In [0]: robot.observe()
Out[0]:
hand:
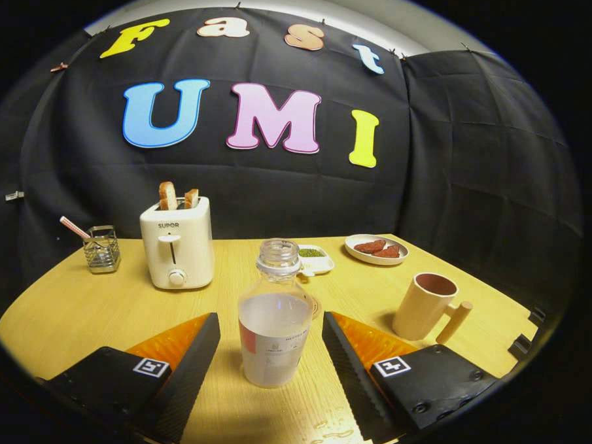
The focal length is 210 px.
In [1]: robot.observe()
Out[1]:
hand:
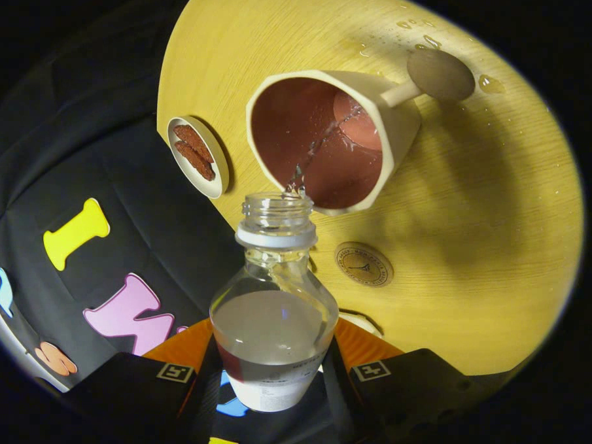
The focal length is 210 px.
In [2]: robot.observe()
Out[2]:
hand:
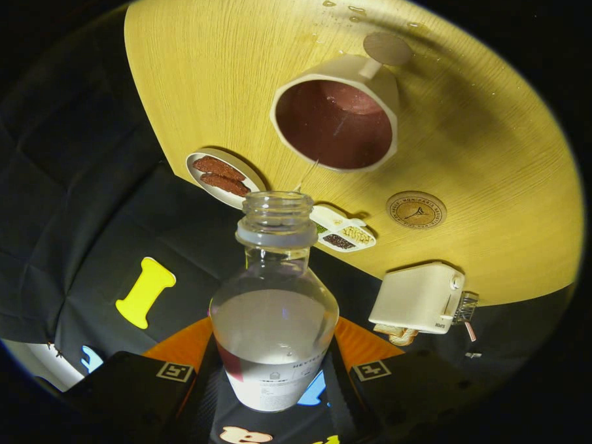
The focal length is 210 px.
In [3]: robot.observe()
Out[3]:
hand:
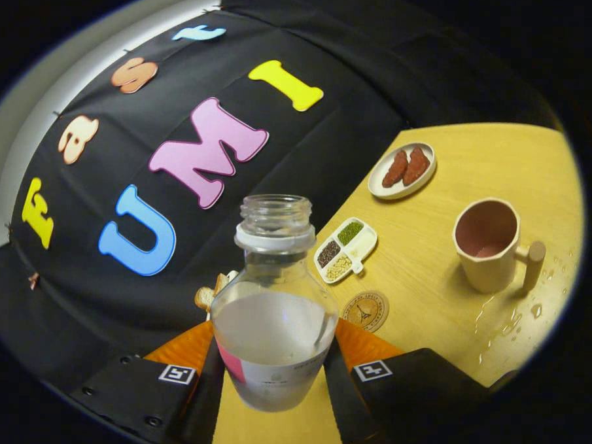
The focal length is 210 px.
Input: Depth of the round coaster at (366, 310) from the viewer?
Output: 321 millimetres
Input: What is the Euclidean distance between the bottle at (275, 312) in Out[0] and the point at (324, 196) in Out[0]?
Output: 747 millimetres
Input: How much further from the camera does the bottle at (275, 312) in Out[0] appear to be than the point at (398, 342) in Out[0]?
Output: 45 millimetres
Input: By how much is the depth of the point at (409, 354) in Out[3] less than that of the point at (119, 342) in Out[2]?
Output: 412 millimetres
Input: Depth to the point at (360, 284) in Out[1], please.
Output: 357 millimetres
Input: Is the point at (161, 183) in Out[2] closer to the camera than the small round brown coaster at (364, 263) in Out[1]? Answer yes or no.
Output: no
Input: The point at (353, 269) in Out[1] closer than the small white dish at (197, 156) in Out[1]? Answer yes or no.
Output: yes
